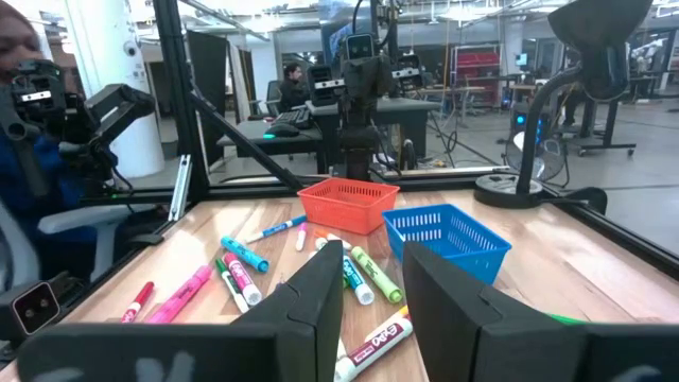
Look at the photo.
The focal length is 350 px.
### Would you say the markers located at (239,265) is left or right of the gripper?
left

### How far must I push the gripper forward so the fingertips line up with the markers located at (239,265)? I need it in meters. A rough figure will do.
0.30 metres

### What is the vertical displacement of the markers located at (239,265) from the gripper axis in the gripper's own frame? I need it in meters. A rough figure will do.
0.19 metres down

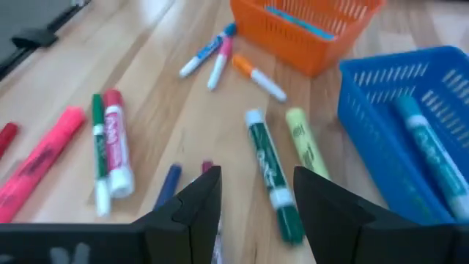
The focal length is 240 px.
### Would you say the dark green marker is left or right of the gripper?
right

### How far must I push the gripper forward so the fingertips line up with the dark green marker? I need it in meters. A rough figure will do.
0.07 metres

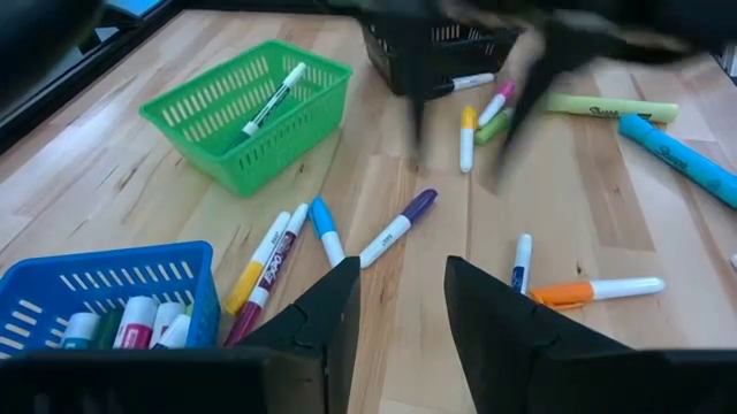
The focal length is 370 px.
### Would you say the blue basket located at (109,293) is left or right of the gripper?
left

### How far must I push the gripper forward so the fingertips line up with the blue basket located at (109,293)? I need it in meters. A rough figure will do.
0.10 metres

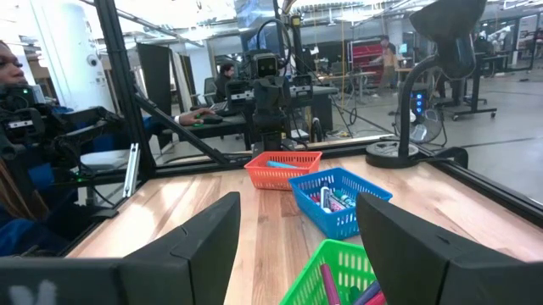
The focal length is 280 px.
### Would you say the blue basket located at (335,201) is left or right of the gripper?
right

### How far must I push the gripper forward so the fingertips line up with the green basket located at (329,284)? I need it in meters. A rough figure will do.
0.11 metres

